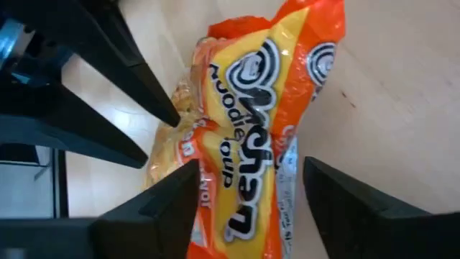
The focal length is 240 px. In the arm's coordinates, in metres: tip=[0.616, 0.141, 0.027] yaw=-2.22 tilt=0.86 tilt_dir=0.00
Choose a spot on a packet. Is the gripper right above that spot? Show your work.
Packet: at (259, 108)
Where the gripper would land: (253, 169)
Error right in the image ≈ 0.017 m
Error up in the image ≈ 0.018 m
Image right, in the arm's axes = (cos(yaw), sin(yaw)) = (cos(-2.22), sin(-2.22)) = (-0.605, -0.797)
Image up, in the arm's axes = (-sin(yaw), cos(yaw)) = (0.797, -0.605)
Move = error right × image right + error up × image up = 0.017 × (-0.605, -0.797) + 0.018 × (0.797, -0.605) = (0.004, -0.024) m
Goal = tip + move = (0.616, 0.141) + (0.004, -0.024) = (0.620, 0.117) m
Length of the move = √(0.004² + (-0.024)²) = 0.024 m
Lined up (within 0.02 m)? 0.024 ≥ 0.02, so no
